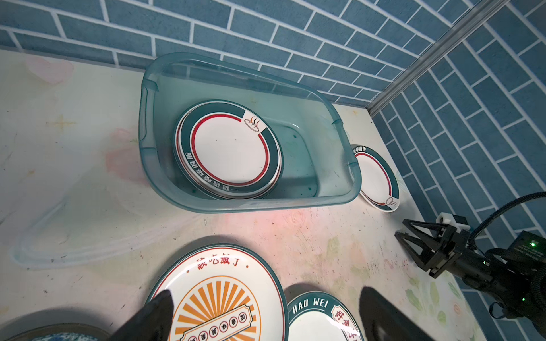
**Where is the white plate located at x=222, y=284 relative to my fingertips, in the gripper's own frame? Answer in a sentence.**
Move the gripper 6.3 cm left, 15.6 cm down and 11.9 cm forward.

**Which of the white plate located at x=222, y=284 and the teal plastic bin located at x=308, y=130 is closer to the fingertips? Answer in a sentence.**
It's the white plate.

